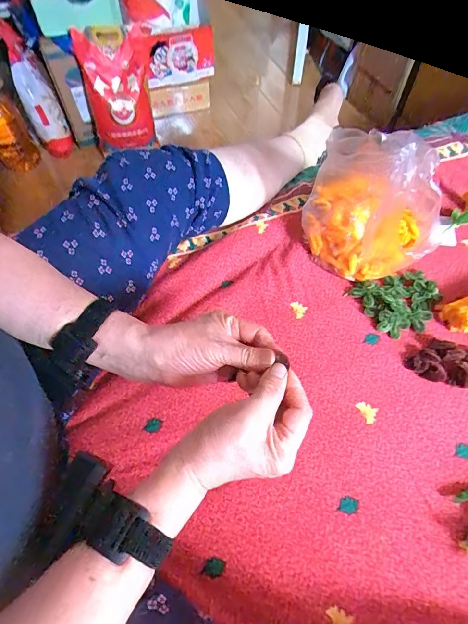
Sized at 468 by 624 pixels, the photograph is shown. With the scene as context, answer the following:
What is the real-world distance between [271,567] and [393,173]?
1.430 ft

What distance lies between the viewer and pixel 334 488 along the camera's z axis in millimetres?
394

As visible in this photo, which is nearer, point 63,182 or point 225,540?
point 225,540

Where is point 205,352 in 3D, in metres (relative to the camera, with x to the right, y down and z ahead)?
(-0.025, 0.036, 0.321)

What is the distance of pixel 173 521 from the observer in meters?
0.258

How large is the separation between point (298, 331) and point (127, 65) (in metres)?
1.321

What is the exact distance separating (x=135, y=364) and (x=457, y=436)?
0.377 meters

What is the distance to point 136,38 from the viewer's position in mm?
1284

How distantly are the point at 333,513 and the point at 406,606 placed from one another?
0.095m

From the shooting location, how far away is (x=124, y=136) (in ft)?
4.804

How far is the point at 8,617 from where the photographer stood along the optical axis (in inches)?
8.69

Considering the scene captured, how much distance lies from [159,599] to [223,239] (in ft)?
1.505

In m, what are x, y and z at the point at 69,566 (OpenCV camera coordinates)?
(-0.107, 0.166, 0.235)

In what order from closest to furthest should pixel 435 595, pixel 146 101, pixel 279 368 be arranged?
pixel 279 368 < pixel 435 595 < pixel 146 101

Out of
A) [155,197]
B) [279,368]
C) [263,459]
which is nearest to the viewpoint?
[263,459]

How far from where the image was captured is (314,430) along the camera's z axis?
430 millimetres

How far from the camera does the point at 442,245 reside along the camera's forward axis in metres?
0.570

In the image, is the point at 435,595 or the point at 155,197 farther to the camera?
the point at 155,197

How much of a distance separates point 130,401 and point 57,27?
1527mm

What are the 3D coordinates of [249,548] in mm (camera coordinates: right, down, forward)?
(16, 240, 365)

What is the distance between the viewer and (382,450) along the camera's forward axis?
0.414 meters

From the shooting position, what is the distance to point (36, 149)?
1549mm

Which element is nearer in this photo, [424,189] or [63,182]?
[424,189]
